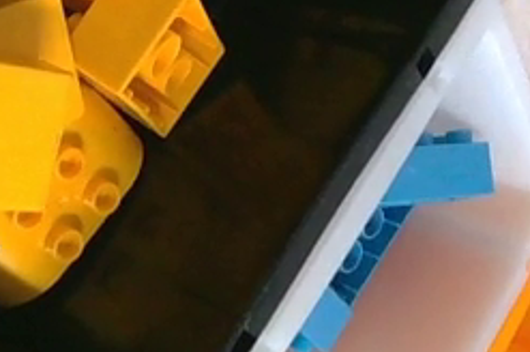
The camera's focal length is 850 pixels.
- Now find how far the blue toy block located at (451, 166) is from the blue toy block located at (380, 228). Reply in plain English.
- I'd say 49 mm.
